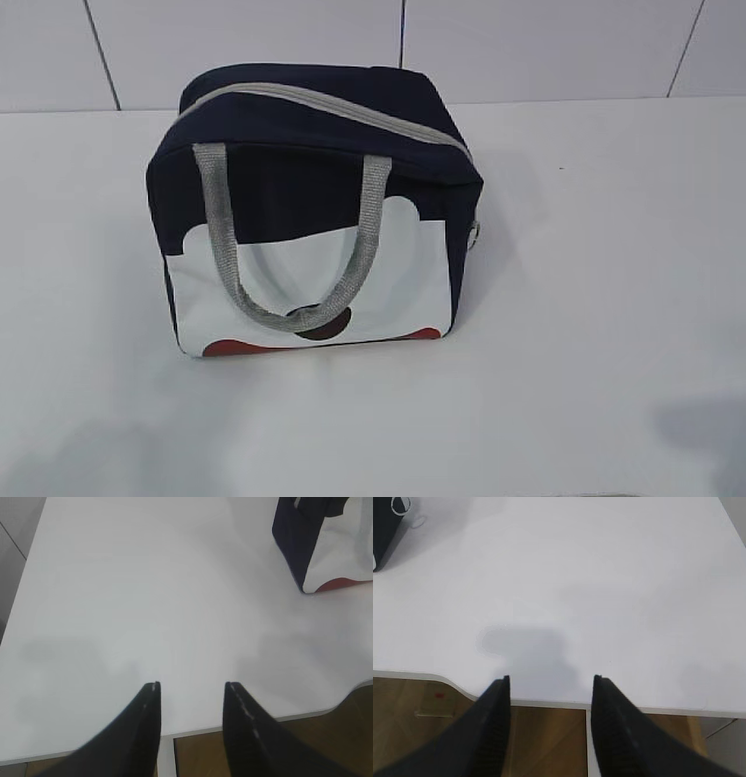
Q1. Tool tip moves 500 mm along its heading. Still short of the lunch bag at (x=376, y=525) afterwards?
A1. no

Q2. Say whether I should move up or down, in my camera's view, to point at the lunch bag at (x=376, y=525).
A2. up

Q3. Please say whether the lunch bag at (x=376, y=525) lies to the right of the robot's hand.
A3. no

